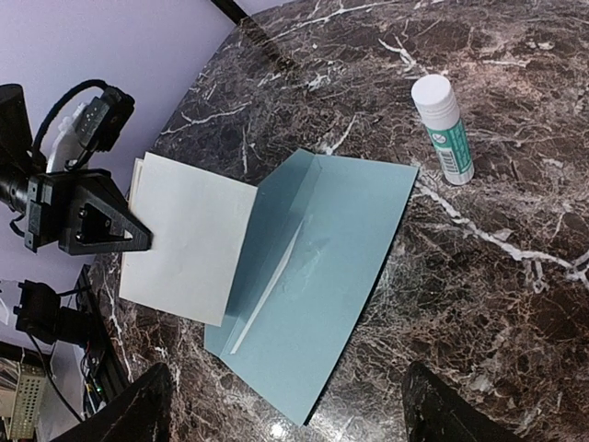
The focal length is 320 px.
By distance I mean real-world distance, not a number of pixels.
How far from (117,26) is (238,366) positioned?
27.24 inches

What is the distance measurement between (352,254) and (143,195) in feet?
0.56

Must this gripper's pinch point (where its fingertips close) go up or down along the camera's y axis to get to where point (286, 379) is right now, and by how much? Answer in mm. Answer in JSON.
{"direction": "down", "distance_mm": 71}

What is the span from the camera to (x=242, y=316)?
0.914 feet

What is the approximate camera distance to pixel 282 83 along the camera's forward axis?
0.41 m

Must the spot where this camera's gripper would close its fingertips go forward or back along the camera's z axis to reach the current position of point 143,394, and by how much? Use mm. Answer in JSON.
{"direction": "back", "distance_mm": 21}

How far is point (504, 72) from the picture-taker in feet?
0.69

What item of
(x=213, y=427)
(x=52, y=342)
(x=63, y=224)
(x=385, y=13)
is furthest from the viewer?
(x=52, y=342)

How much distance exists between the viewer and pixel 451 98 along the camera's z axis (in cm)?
14.4

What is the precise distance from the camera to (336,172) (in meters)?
0.28

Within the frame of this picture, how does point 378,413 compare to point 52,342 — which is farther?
point 52,342

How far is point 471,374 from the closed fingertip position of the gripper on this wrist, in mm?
134

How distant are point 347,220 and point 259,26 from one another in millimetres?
516

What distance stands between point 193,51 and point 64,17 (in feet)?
1.05

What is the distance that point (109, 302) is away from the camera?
47.0cm

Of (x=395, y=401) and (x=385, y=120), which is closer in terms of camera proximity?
(x=395, y=401)

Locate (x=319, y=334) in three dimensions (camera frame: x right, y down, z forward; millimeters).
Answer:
(26, 85, 226)

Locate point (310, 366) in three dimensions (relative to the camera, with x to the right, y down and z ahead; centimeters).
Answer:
(1.9, 10.8, 21.9)

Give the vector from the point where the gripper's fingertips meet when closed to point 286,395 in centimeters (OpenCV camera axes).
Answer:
(0.0, 8.2, 12.5)

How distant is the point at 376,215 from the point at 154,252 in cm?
18.0

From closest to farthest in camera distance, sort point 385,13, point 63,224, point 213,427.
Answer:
point 63,224, point 213,427, point 385,13

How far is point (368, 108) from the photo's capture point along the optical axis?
292mm

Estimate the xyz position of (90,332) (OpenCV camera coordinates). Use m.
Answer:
(-0.339, 0.193, 0.453)

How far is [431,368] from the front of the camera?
171mm

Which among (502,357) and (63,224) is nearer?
(502,357)

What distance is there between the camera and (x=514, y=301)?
6.07 inches

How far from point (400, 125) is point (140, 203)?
0.759 feet
